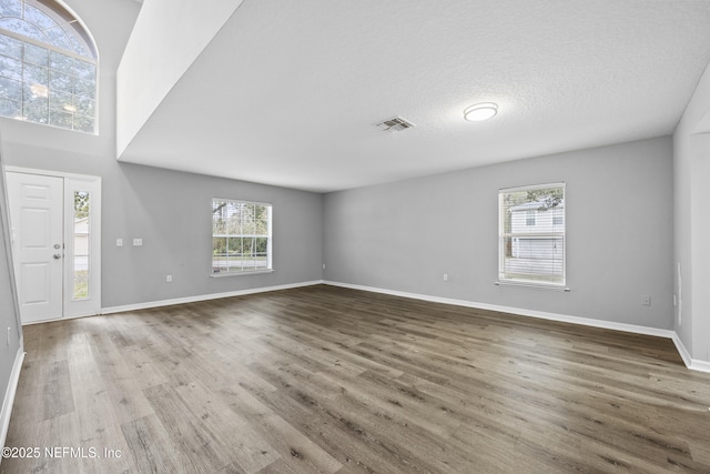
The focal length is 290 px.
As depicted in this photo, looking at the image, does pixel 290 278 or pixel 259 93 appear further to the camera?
pixel 290 278

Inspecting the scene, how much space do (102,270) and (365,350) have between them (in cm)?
420

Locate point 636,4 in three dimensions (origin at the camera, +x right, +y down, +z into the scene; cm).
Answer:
(149, -123, 154)

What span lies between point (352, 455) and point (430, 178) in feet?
15.8

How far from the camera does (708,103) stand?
2.12 metres

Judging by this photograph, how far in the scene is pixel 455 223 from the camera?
5176 millimetres

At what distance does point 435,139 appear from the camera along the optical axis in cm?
360

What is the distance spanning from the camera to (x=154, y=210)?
4.88 metres

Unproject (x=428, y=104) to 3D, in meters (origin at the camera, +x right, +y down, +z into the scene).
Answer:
(0.68, -1.22, 2.67)

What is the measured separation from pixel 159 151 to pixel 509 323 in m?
5.41

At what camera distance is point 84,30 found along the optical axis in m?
4.33

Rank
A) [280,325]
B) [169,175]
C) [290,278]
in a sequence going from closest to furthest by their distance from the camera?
[280,325] < [169,175] < [290,278]

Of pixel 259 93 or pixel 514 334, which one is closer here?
pixel 259 93

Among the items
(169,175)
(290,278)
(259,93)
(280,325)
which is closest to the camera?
(259,93)

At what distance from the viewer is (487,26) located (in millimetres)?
1672

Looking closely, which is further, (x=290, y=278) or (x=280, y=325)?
(x=290, y=278)

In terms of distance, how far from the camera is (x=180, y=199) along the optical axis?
518 centimetres

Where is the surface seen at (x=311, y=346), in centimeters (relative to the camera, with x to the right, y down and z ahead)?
(-47, 118, 310)

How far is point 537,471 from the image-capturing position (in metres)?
1.44

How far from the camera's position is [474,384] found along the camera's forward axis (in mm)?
2293

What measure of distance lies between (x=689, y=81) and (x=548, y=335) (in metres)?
2.69

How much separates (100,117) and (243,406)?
16.1 ft

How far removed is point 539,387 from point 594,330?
2.12m
